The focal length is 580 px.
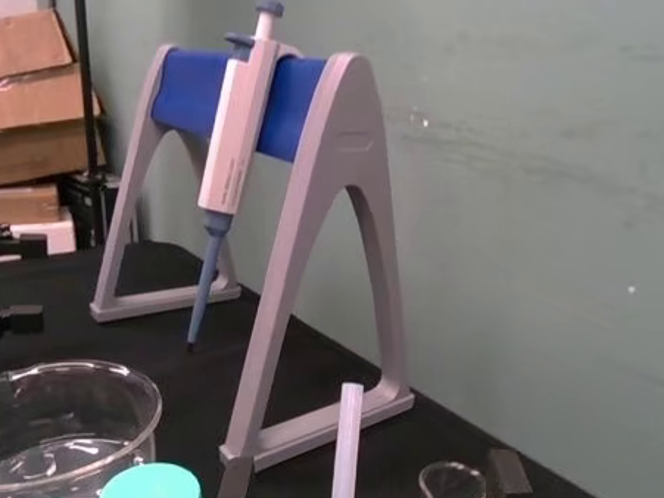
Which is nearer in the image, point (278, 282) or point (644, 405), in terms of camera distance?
point (278, 282)

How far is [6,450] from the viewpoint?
0.264 meters

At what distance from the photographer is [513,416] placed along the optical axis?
0.757 m

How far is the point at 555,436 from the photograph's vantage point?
27.82 inches

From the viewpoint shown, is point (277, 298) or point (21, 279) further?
point (21, 279)

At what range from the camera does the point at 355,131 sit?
1.195 ft

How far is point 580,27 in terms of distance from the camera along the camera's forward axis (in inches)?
24.10

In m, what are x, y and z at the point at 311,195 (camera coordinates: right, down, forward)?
(-0.013, -0.033, 0.359)

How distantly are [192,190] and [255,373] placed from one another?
1.150m

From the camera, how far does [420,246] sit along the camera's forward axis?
0.843 meters

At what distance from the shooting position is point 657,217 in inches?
22.67

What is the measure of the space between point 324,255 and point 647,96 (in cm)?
59.1

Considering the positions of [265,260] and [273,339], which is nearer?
[273,339]

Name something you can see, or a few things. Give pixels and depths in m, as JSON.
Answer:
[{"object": "rod", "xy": [339, 482], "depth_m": 0.170}]

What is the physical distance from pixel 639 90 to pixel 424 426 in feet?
1.303

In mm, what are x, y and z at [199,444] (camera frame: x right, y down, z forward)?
(-97, 143, 419)

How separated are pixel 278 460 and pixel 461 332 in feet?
1.512

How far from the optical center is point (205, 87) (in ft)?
1.611
